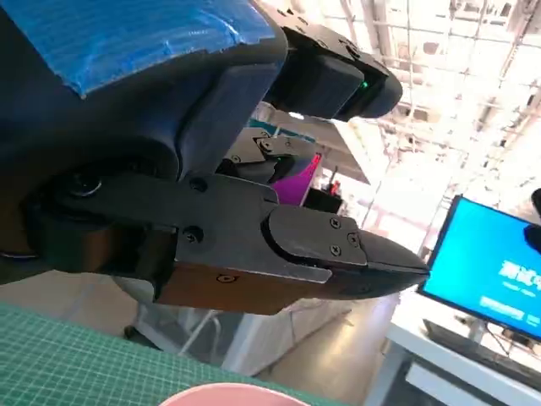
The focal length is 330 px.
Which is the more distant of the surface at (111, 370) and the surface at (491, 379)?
the surface at (491, 379)

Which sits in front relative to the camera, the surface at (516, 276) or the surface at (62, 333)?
the surface at (62, 333)

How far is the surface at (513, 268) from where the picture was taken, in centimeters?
102.2 centimetres

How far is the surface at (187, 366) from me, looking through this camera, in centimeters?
40.9 centimetres

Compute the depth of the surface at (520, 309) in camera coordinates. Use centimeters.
100.4 centimetres

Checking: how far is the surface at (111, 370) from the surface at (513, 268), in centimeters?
114.9 centimetres

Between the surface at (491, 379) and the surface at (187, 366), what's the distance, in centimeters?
78.1 centimetres

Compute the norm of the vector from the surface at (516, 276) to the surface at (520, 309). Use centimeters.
9.9 centimetres

